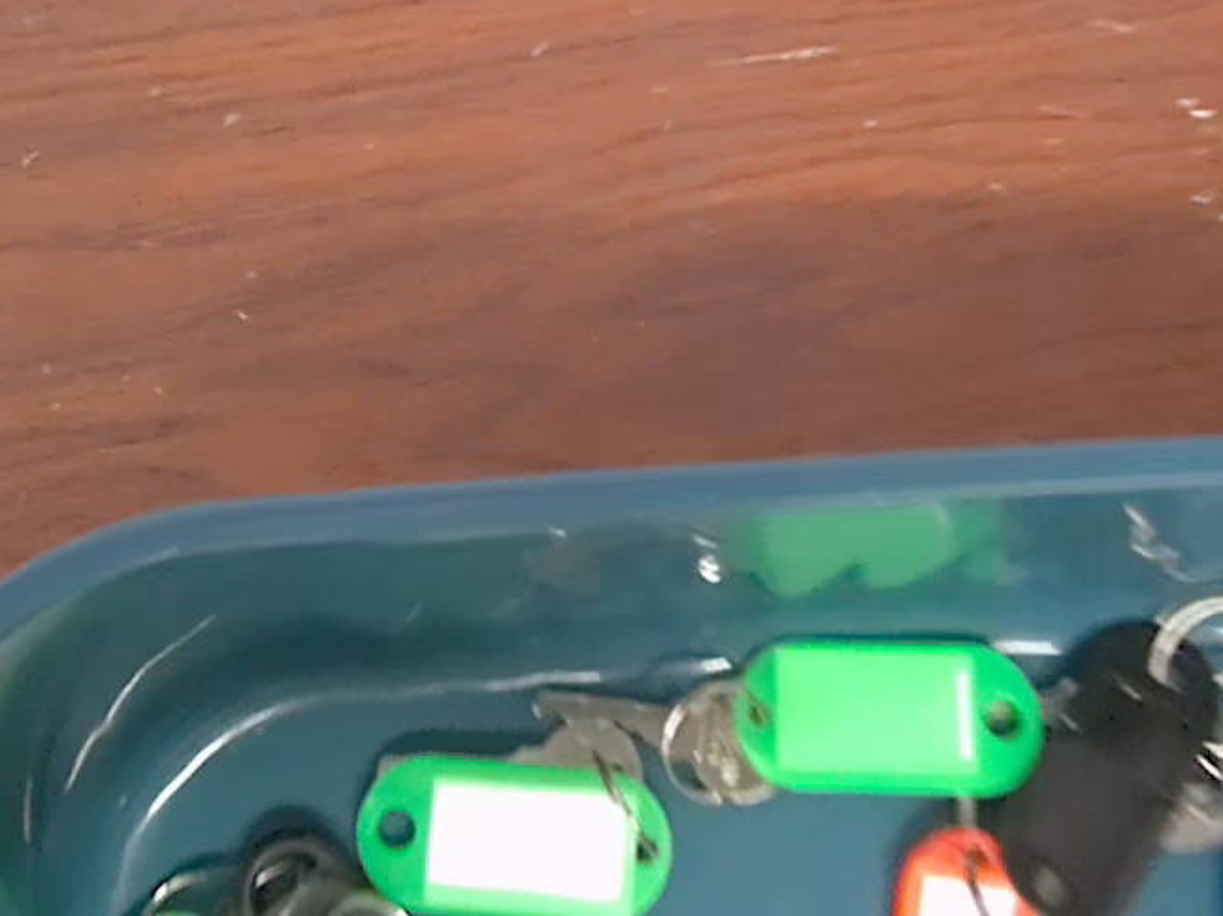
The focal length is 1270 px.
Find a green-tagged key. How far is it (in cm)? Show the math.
Location: (854, 717)
Edges: (735, 711), (1042, 722)
Apparent span = sqrt((1042 - 735)^2 + (722 - 711)^2) = 307 px
True span: about 4.9 cm
Depth = focal length * true span / apparent span = 1270 * 4.9 / 307 = 20.3 cm
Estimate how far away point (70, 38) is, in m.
0.234
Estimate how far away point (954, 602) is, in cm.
20.4
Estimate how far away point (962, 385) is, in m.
0.225
